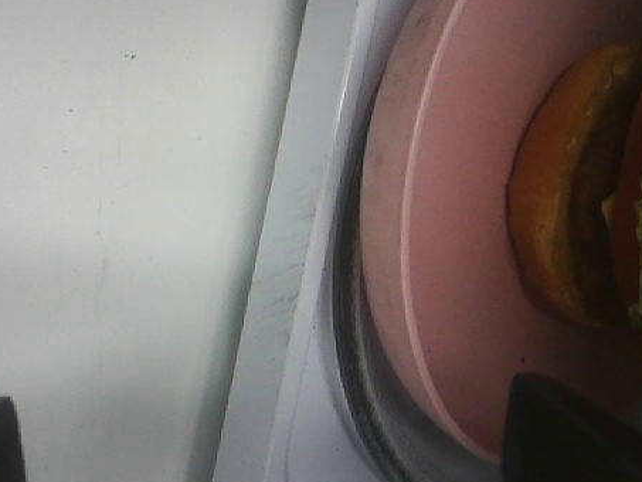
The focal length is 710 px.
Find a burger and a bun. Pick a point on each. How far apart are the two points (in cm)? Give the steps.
Burger: at (607, 185), depth ~ 23.1 cm
Bun: at (571, 148), depth ~ 24.0 cm
Gap across the image ~ 1.5 cm
Depth gap = 24.0 - 23.1 = 0.9 cm
Total distance = sqrt(gap across the image**2 + depth gap**2) = sqrt(1.5**2 + 0.9**2) = 1.7 cm
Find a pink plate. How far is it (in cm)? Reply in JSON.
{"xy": [512, 7], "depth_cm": 24.7}
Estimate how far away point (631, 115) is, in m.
0.237
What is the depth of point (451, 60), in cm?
23.8
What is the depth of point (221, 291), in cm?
26.4
